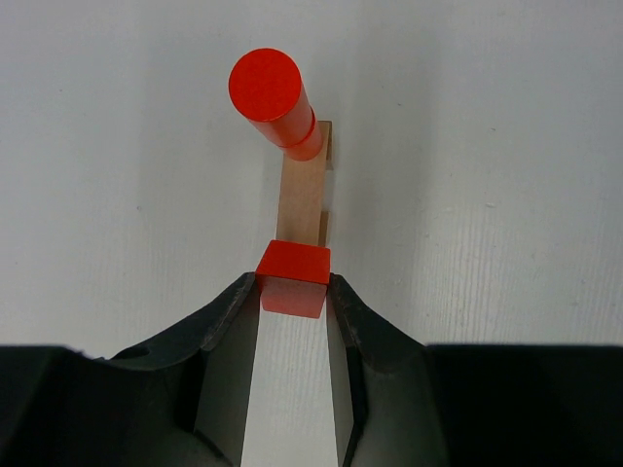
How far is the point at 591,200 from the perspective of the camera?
26.7cm

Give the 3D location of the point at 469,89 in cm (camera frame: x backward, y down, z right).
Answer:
(-26.9, -10.7, 11.5)

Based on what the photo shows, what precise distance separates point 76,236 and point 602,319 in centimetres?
40.4

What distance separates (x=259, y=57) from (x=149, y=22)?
22.1cm

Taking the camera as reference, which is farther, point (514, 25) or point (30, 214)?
point (30, 214)

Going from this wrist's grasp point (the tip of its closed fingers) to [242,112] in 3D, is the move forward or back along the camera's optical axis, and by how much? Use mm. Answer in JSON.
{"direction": "back", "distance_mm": 25}

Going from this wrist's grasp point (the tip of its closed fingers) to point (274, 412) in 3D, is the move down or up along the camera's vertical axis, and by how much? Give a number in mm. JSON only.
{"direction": "down", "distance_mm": 119}

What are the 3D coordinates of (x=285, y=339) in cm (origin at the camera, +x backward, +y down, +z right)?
(-29.3, 7.7, -1.7)

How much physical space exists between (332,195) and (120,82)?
18.5 cm

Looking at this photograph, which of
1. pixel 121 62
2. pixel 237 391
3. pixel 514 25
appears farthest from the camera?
pixel 121 62

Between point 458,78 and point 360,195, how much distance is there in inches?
4.25

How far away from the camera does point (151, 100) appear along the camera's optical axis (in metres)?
0.289

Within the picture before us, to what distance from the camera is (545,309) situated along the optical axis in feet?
0.902

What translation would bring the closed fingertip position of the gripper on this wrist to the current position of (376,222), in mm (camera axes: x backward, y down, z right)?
(-132, -30, 56)

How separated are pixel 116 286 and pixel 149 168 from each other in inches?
3.84

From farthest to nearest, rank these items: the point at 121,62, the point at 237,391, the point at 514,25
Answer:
the point at 121,62 → the point at 514,25 → the point at 237,391

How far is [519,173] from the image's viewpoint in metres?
0.270

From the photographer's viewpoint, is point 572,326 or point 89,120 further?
point 89,120

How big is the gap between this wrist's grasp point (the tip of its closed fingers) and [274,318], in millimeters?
150

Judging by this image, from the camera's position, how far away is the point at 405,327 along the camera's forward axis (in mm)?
285

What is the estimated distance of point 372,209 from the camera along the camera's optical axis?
281 millimetres

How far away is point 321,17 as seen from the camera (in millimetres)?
275

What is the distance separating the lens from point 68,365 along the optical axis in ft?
0.111

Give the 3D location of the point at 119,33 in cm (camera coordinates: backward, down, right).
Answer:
(-28.8, -15.8, -14.4)

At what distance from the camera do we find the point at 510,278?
27.5 cm

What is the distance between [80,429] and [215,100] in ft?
0.941
